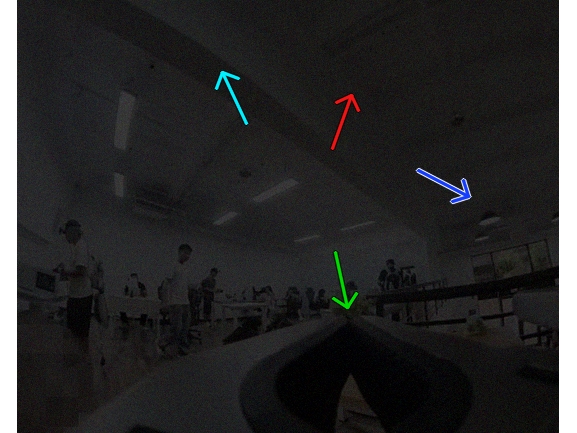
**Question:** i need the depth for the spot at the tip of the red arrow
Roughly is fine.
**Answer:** It's 6 ft away.

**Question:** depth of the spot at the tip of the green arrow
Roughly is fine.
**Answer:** The camera is 3 ft from the spot at the tip of the green arrow.

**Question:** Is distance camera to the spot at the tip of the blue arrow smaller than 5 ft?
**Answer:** No

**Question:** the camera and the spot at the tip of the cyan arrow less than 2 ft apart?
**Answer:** No

